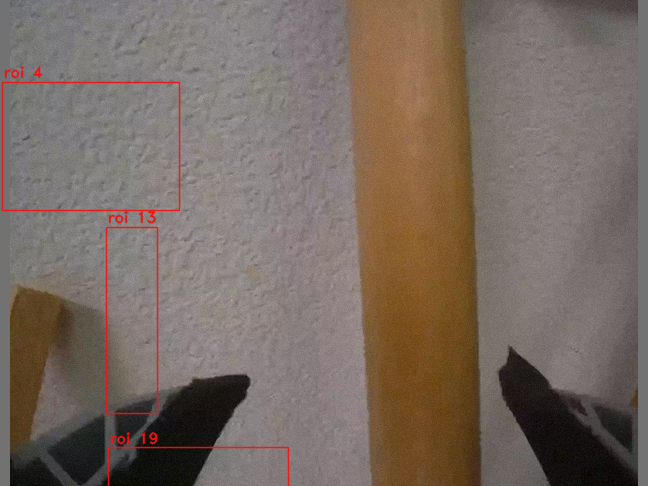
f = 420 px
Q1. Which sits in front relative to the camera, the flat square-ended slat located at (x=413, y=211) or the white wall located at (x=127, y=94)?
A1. the flat square-ended slat

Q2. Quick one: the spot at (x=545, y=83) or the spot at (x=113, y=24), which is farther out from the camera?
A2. the spot at (x=545, y=83)

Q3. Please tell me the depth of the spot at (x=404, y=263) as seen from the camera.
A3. 9.3 cm

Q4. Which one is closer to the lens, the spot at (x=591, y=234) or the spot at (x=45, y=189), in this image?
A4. the spot at (x=45, y=189)

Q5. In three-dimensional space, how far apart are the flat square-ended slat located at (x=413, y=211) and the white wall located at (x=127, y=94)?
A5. 13.1 cm

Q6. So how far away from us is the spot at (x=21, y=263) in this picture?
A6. 17.5 cm

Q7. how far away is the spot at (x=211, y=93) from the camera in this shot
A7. 17.0 cm

